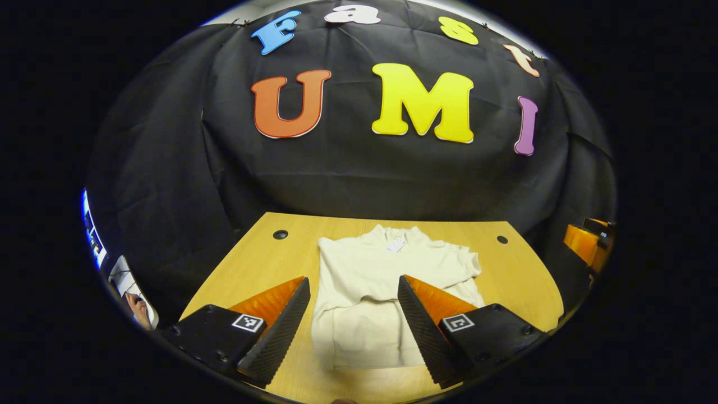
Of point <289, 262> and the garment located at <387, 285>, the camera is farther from point <289, 262>.
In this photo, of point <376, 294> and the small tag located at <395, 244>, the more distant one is the small tag located at <395, 244>.
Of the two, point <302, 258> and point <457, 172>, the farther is point <457, 172>.
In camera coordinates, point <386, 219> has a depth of 623 mm.
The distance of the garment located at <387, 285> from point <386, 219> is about 316 mm.
